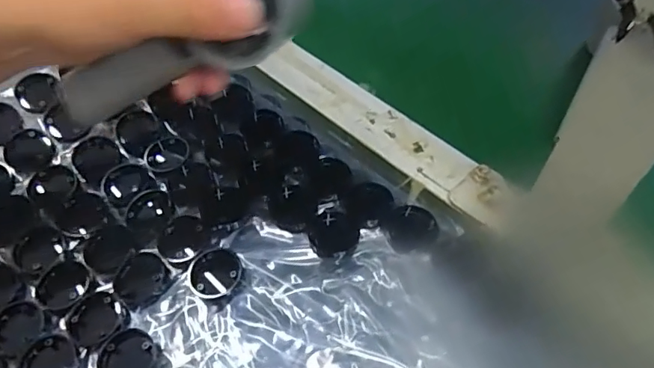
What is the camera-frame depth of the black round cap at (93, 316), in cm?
28.0
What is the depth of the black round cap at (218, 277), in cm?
28.7
